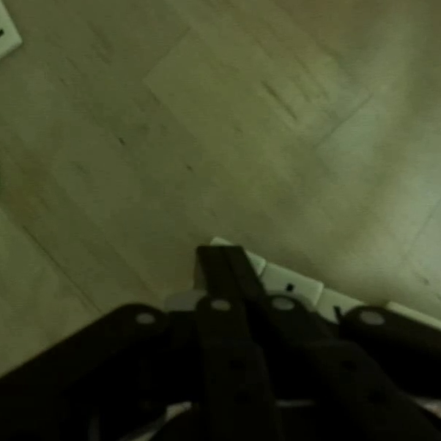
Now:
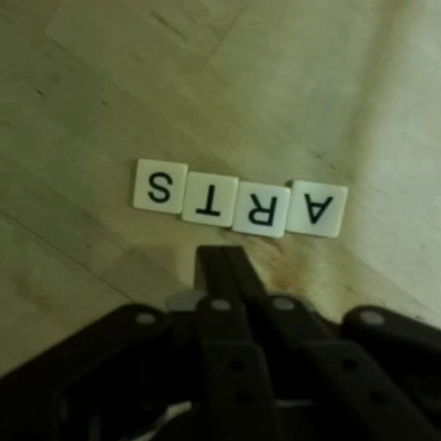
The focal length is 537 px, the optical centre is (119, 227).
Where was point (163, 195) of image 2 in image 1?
hidden
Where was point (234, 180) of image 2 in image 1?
[317, 285]
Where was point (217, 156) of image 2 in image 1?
[304, 253]
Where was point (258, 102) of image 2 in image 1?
[364, 204]
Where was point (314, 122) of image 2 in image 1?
[427, 240]
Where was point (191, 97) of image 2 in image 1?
[288, 181]
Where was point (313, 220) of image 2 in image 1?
hidden
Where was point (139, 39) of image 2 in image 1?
[243, 108]
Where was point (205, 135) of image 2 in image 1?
[294, 227]
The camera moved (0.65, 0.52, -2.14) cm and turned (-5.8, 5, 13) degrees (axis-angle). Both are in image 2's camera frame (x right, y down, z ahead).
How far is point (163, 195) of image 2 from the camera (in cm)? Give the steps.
In image 1: hidden, so can't triangulate
Depth ~ 20.3 cm
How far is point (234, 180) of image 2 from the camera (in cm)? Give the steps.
In image 1: (317, 285)
Lens distortion: small
Without the rotation = (317, 285) rotated by (5.8, -5, -13) degrees = (267, 191)
Parallax in x = 267 - 234 = 33 px
Pixels from centre = 267 - 119 = 148 px
Depth = (focal length * move right - pixels from centre * move ahead) / parallax = (537 * 0.65 - 148 * (-2.14)) / 33 = (349.05 - (-316.72)) / 33 = 665.77 / 33 = 20.2 cm
